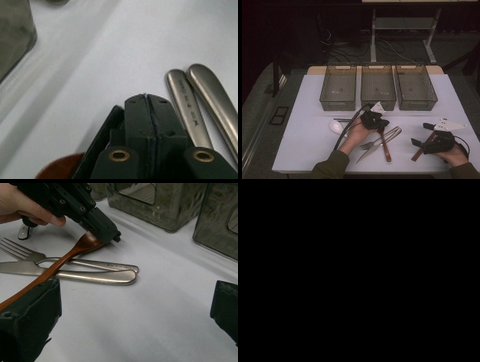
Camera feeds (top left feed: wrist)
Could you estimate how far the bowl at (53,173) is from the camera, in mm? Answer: 93 mm
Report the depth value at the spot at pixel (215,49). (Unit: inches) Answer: 6.5 in
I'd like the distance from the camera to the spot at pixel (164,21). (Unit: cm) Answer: 17.5 cm
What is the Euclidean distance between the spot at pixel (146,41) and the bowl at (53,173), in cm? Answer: 10.3 cm
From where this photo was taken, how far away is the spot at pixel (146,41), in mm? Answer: 163 mm
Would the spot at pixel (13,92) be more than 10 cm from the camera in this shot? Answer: yes
